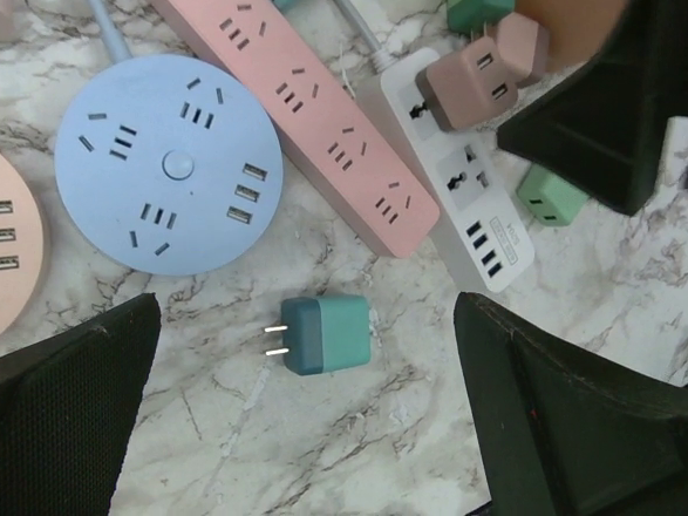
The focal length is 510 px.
Drawing a vertical divider line midway between the blue round socket and the loose teal plug, which side of it is the blue round socket on, right or left? left
To make the loose teal plug's bounding box enclose the blue round socket as well, do you extend it on the left or right side? left
